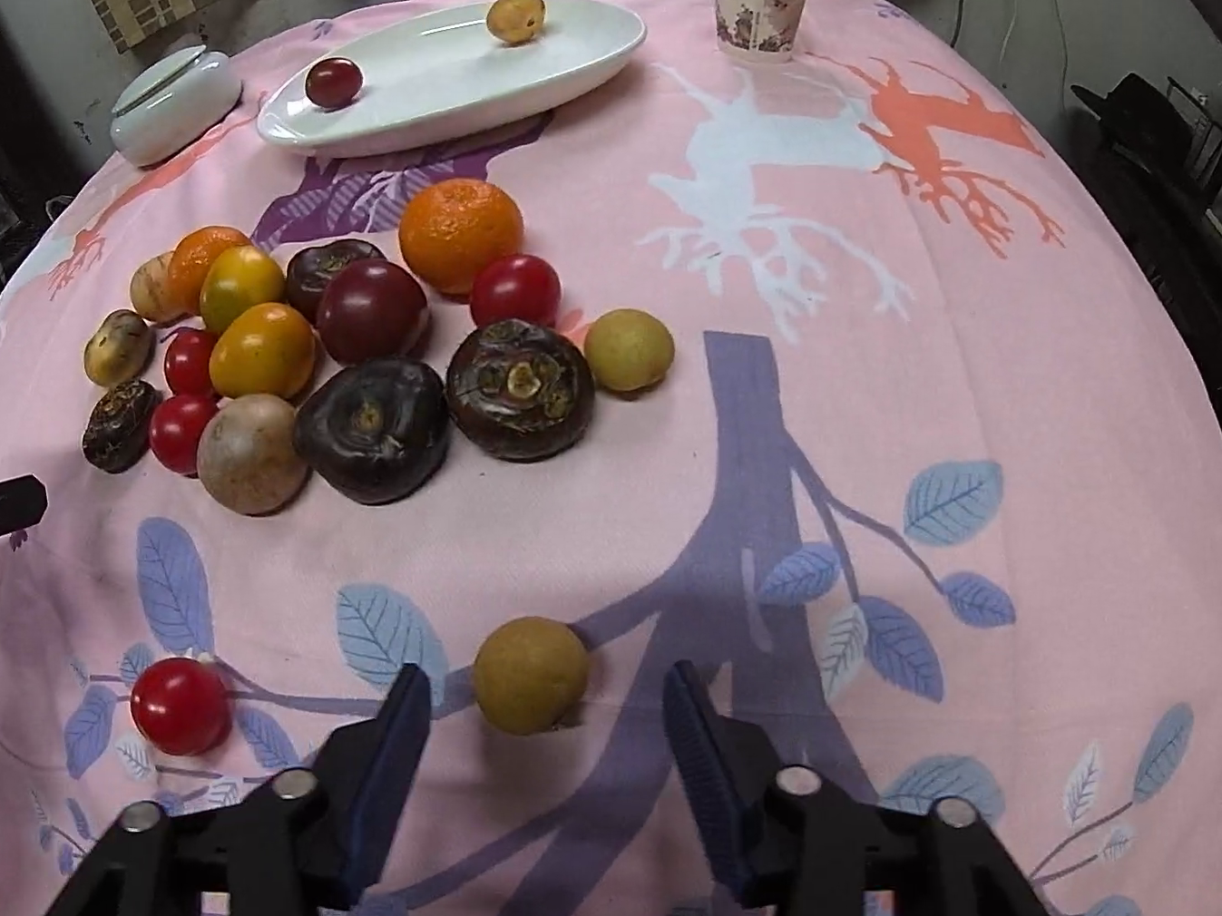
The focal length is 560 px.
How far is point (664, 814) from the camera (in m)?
0.126
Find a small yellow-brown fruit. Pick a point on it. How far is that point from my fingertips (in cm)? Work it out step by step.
Where the fingertips would meet: at (554, 689), depth: about 12.9 cm
Small yellow-brown fruit: at (529, 675), depth: about 12.5 cm
Forward = object depth - fingertip depth = 12.5 - 12.9 = -0.4 cm
Right of the fingertips: about -0.6 cm
Down from the fingertips: about -0.5 cm
Straight-line distance = sqrt(forward^2 + right^2 + down^2) = sqrt((-0.4)^2 + (-0.6)^2 + (-0.5)^2) = 0.9 cm
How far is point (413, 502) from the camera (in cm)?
16.8
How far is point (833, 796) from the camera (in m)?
0.069
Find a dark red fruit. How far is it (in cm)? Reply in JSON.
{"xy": [335, 82], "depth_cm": 25.7}
